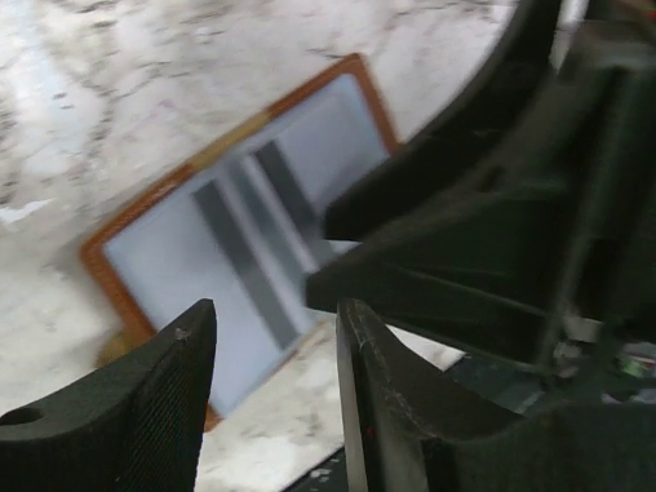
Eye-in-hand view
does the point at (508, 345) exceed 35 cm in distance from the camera no
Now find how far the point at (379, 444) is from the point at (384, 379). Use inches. 0.5 in
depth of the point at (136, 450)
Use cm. 7.5 cm
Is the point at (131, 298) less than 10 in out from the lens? yes
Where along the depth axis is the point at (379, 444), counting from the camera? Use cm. 8.1 cm
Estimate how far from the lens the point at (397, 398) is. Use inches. 3.2 in
